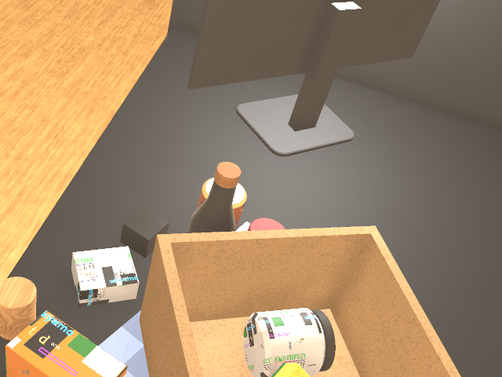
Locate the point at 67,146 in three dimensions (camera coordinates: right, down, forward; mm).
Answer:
(-729, -167, 2382)

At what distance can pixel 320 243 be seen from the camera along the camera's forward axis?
0.781 meters

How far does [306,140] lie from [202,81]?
285 millimetres

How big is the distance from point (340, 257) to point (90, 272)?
1.113ft

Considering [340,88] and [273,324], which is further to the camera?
[340,88]

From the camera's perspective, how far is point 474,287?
1.026 metres

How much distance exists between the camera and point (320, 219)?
105.7 centimetres

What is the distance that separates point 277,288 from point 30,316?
0.322m

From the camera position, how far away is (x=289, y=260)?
0.789m

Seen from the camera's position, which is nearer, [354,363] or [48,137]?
[354,363]

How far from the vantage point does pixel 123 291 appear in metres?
0.814

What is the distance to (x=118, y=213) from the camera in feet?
3.112

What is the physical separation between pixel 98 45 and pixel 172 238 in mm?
2502

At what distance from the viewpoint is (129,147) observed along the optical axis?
1074 mm

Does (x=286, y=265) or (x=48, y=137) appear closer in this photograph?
(x=286, y=265)

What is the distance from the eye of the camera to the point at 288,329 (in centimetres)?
74.8

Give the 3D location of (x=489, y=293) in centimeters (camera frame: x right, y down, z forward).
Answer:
(40.7, 17.9, 102.3)
